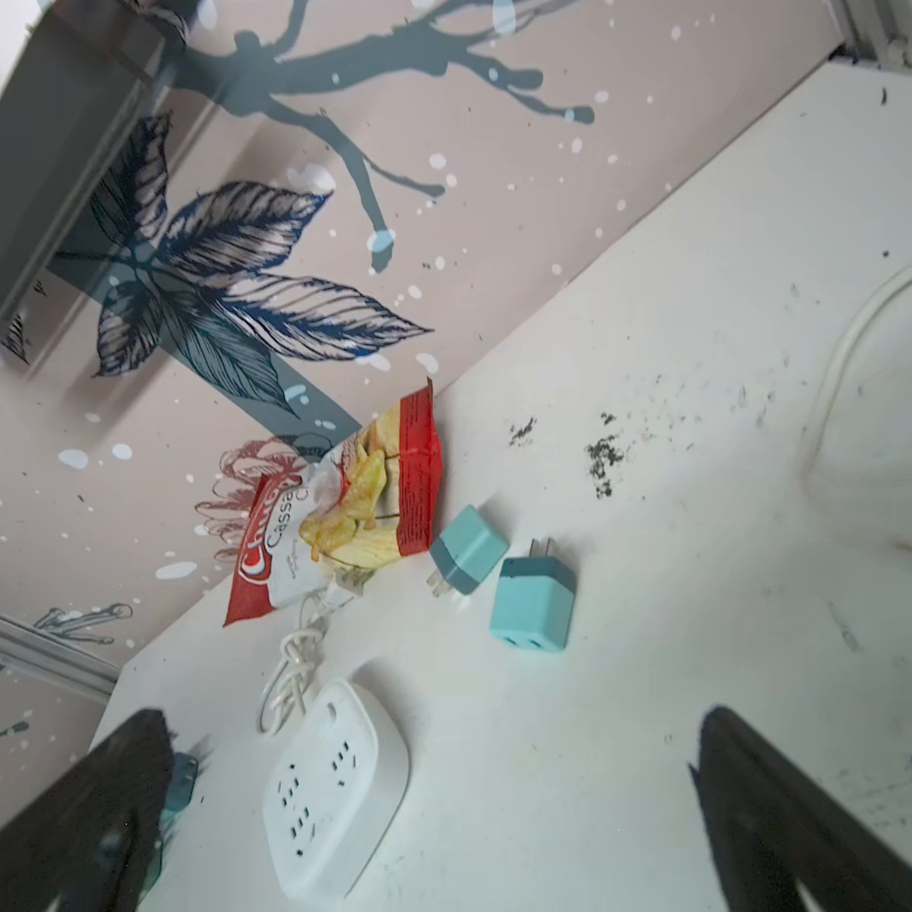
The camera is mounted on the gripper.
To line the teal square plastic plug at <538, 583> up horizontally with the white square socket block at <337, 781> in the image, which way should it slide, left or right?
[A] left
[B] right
A
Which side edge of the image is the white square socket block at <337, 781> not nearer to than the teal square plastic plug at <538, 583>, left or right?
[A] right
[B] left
A
